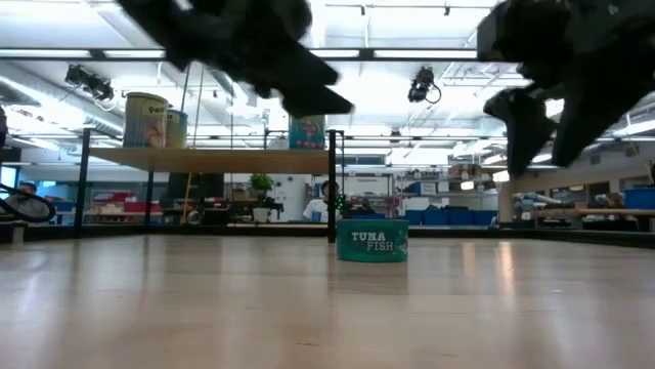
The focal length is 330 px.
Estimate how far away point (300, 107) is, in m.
0.388
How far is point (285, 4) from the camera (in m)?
0.335
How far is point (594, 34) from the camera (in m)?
0.221
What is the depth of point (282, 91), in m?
0.389
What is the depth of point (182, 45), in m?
0.373
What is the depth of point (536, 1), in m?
0.250
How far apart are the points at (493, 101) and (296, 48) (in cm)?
21.0
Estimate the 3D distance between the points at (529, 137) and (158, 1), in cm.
40.5
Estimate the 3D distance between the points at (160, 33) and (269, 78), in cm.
17.6
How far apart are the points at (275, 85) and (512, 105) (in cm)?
24.3
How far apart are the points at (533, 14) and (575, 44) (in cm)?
4.4
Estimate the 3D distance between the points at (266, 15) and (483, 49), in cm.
19.1
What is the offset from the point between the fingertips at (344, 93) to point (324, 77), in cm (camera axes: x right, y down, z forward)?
-1.9, -0.4, -3.7
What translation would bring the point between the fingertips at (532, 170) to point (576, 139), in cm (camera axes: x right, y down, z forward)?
1.0, -2.1, -3.6
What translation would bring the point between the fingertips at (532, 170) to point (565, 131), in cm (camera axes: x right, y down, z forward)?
0.2, -2.7, -3.6
